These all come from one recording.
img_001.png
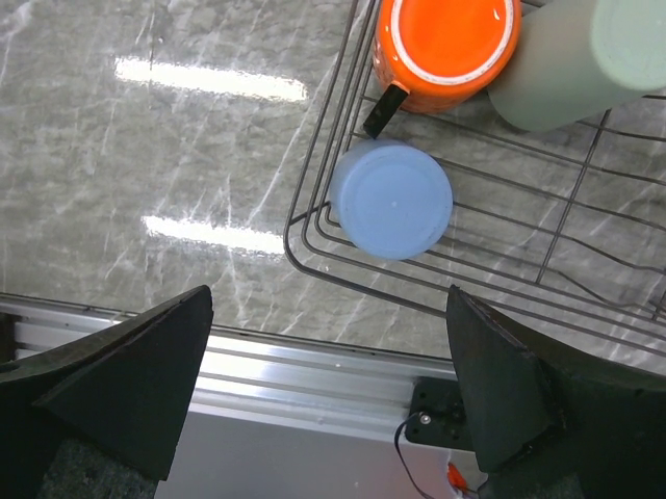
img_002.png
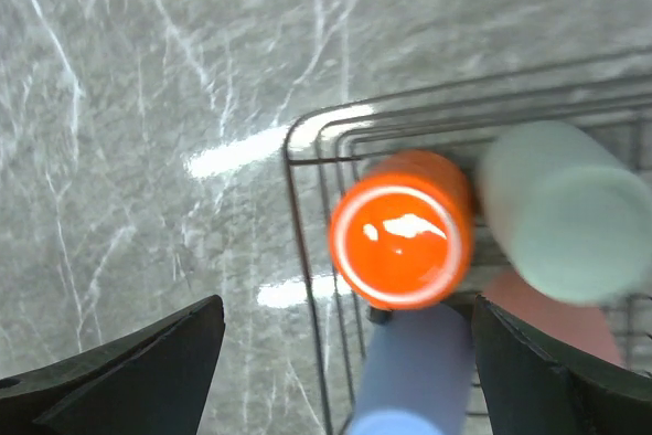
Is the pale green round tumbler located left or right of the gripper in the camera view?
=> right
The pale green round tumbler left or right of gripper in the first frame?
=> right
